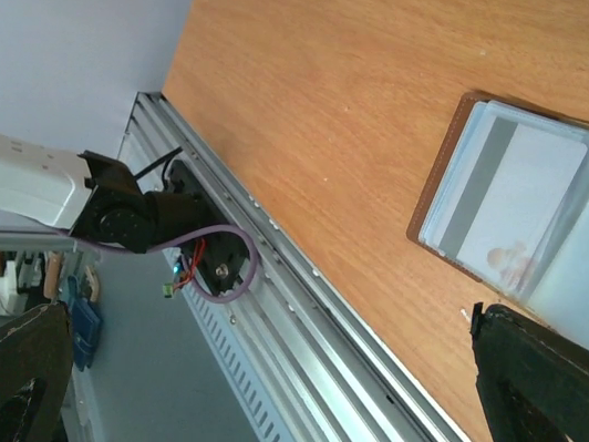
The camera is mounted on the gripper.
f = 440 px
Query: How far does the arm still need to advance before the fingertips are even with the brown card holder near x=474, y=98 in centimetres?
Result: 19.1 cm.
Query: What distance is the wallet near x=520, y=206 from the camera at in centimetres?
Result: 23.4 cm.
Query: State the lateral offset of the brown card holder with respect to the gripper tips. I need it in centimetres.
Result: 12.5 cm right.
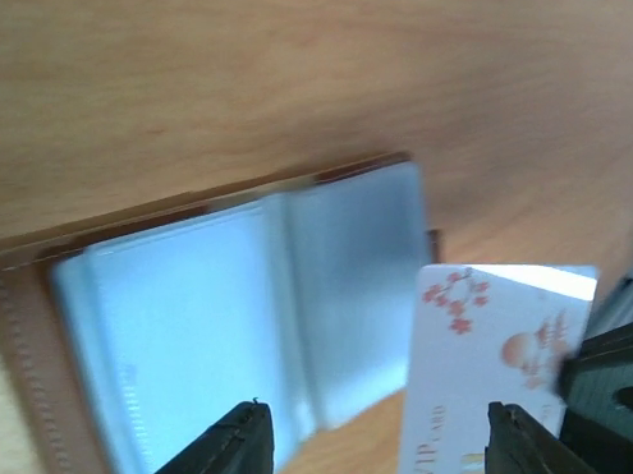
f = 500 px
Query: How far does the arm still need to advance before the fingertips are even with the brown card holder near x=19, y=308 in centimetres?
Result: 2.7 cm.
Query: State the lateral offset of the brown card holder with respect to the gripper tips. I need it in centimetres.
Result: 8.5 cm left.
